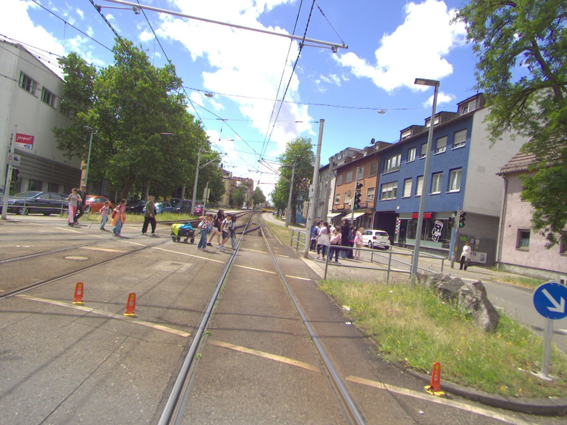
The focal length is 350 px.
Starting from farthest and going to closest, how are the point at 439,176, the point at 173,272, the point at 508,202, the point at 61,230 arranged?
the point at 439,176 → the point at 508,202 → the point at 61,230 → the point at 173,272

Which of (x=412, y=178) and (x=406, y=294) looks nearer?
(x=406, y=294)

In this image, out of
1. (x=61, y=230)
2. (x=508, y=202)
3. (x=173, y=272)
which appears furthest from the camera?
(x=508, y=202)

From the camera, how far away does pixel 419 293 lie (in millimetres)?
7306

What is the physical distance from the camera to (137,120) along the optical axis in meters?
38.5

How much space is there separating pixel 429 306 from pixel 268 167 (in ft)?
106

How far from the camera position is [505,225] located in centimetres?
2012

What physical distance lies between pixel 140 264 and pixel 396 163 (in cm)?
3421

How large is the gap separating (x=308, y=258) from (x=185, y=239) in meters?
5.74

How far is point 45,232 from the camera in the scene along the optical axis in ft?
42.2

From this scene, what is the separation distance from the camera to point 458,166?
81.7 ft

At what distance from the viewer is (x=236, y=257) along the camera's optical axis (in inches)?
473

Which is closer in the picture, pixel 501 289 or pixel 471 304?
pixel 471 304

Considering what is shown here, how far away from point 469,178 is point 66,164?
41.9 metres

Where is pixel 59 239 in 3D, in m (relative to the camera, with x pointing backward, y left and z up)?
(-11.53, 7.22, -0.84)

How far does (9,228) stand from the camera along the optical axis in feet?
41.8

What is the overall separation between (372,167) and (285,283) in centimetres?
3451

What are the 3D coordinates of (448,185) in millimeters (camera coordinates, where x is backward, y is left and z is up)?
(-25720, -12313, 1903)

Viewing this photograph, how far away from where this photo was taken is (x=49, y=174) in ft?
122

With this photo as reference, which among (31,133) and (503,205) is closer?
(503,205)

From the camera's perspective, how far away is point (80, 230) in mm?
14798

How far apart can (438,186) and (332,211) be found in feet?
85.5

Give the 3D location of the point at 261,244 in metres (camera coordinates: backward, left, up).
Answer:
(-17.94, 1.10, -1.59)
